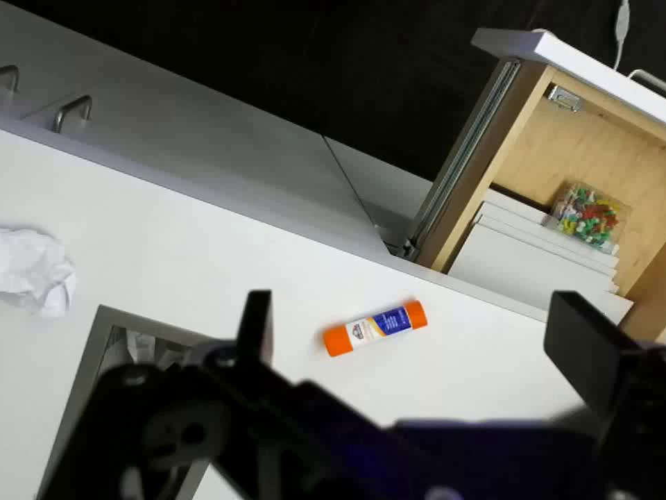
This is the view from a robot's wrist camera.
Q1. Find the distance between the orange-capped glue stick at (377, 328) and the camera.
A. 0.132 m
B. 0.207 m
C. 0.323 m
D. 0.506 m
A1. D

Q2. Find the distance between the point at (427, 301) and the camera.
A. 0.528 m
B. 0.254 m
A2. A

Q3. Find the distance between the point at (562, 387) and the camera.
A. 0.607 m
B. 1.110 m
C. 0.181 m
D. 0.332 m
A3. A

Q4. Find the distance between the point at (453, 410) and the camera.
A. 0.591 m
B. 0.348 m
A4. A

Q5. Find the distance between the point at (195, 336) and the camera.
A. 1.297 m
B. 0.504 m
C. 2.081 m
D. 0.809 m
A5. B

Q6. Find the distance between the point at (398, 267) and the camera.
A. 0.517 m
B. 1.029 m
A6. A

